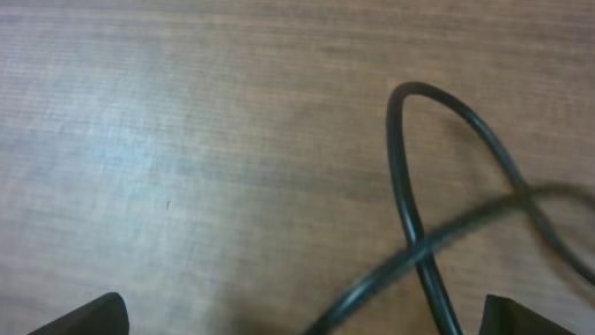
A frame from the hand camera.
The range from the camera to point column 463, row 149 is 0.12 m.
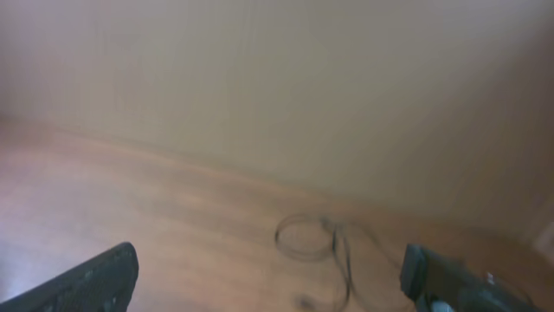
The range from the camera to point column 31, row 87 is 0.80 m.
